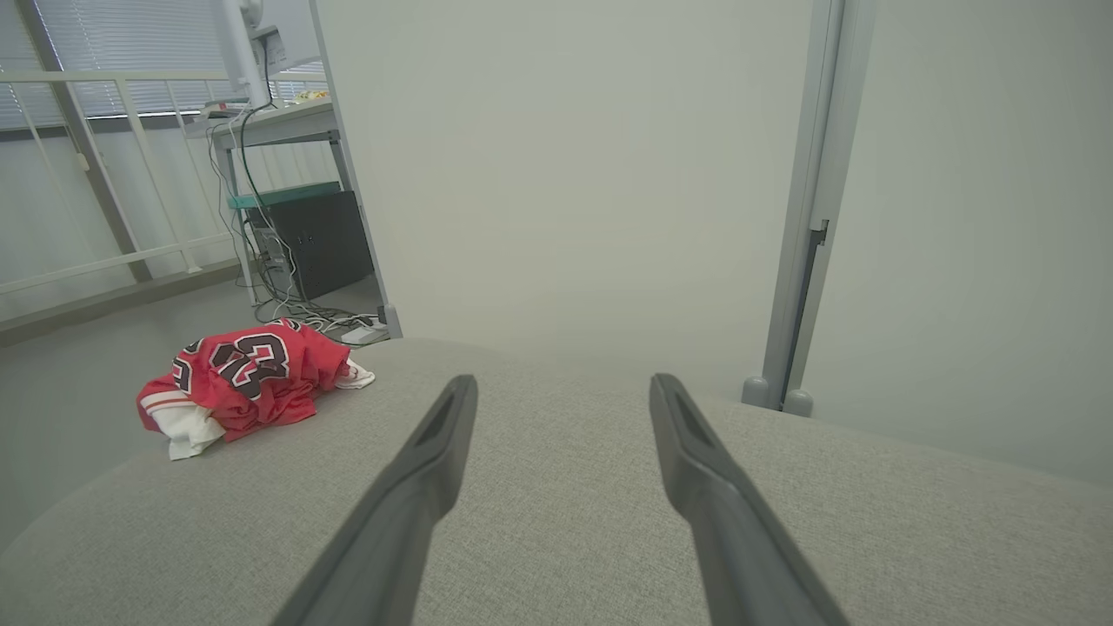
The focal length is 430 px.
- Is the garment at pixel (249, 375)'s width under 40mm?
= No.
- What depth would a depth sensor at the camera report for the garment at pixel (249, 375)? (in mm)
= 413
